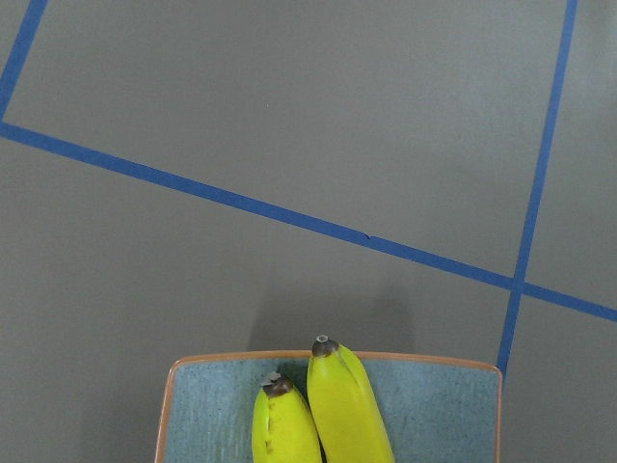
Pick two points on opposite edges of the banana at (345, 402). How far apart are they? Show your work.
Actual span ~ 3.7 cm
Edges: (312, 413), (373, 393)
Span in the image = sqrt((373 - 312)**2 + (413 - 393)**2) = 64 px
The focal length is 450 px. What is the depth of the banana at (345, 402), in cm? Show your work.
Depth = focal length * actual span / span in the image = 450 * 3.7 / 64 = 26.0 cm
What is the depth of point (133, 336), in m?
0.30
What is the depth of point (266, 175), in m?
0.33
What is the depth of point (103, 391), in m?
0.30
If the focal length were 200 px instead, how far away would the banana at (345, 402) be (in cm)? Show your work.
Depth = focal length * actual span / span in the image = 200 * 3.7 / 64 = 11.6 cm
